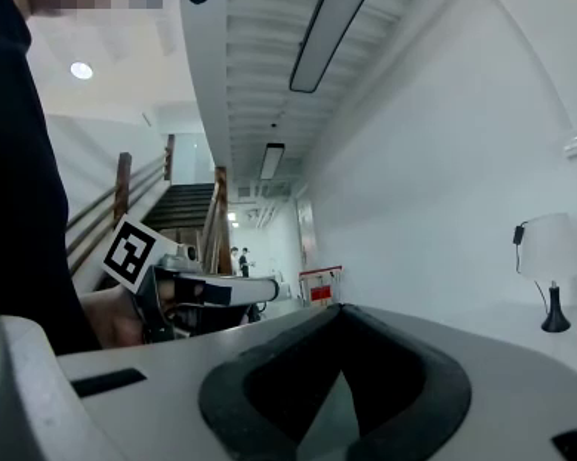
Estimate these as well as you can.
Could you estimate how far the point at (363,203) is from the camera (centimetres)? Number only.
187.3
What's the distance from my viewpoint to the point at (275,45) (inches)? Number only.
53.8
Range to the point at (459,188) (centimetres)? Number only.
86.1
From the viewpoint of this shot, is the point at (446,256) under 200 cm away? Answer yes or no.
Yes.
